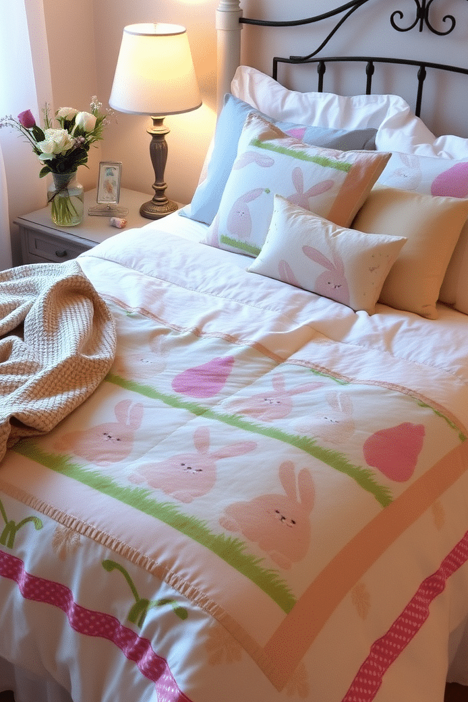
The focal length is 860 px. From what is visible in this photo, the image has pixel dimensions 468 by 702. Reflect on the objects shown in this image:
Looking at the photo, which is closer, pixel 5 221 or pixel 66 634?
pixel 66 634

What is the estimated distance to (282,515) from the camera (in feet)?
4.99

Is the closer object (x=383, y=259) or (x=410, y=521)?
(x=410, y=521)

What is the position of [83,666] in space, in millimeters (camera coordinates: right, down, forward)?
(-259, 543, 1482)

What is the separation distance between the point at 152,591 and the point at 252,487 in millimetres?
265

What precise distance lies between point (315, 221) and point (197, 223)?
656 millimetres

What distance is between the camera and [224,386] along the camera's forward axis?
1904mm

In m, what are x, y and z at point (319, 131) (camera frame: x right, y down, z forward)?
(0.26, -0.66, 2.58)

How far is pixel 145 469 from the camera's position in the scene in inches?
64.0

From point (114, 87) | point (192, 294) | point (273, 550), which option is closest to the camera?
point (273, 550)

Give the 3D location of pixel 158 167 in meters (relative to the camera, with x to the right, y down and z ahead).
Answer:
(-0.28, -0.68, 3.17)

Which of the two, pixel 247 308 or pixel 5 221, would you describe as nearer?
pixel 247 308

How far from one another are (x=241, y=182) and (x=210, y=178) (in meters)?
0.31

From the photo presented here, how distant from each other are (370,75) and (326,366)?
1.22m

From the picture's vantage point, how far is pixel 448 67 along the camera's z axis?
260cm

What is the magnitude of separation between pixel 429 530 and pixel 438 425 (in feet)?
0.78

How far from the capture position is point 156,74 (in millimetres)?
2915

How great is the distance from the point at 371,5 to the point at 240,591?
6.63 ft

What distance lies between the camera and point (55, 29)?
3.25 meters

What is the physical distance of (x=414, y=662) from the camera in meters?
1.55

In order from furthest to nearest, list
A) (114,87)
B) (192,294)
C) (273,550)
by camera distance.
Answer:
1. (114,87)
2. (192,294)
3. (273,550)

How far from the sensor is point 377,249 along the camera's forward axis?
2156mm

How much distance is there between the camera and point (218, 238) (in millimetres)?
2557
